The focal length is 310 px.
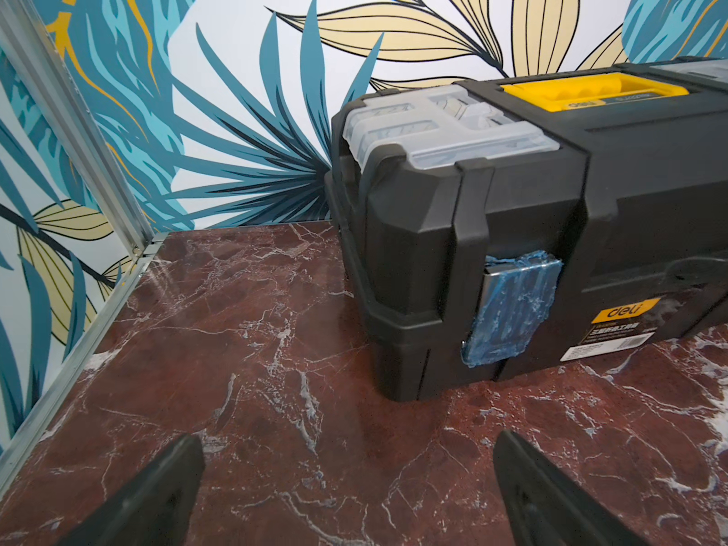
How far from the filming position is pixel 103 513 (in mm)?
61

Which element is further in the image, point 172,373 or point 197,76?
point 197,76

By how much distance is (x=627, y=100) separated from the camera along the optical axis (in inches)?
9.40

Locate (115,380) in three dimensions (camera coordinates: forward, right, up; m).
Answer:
(0.272, -0.232, -0.094)

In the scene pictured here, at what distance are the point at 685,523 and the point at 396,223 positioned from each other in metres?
0.261

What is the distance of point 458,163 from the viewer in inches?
6.22

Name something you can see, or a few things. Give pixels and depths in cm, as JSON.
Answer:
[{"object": "black toolbox", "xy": [573, 227], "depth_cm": 16.7}]

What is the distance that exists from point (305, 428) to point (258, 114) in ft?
1.157

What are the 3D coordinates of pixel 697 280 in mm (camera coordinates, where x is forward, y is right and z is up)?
(216, 221, -4)

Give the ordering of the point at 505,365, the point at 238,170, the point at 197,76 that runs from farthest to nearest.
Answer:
the point at 238,170 > the point at 197,76 > the point at 505,365

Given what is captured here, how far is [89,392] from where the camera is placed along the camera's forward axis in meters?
0.264

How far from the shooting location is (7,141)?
29.3 centimetres

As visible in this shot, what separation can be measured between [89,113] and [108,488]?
1.304ft

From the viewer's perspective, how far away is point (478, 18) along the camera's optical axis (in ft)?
1.180

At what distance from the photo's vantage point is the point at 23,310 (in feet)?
0.974

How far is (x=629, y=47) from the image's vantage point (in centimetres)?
40.0

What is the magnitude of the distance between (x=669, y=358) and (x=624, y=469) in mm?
126

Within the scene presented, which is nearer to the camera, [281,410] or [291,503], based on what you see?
[291,503]
